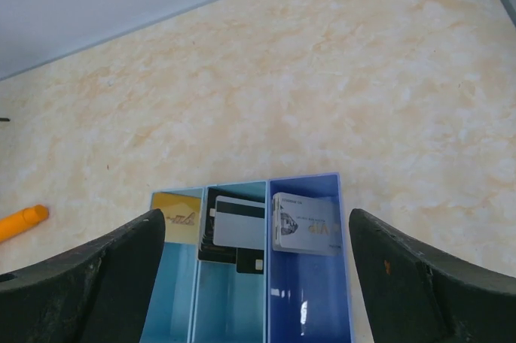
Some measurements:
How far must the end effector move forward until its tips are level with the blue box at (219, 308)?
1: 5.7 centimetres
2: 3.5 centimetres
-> 2: 3.5 centimetres
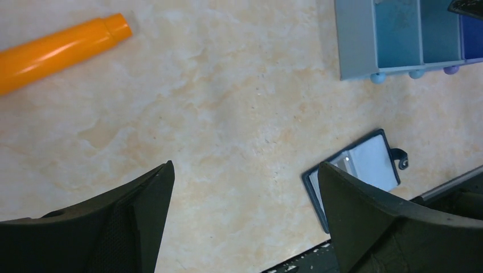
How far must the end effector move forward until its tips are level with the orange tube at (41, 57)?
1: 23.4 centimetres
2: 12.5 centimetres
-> 2: 12.5 centimetres
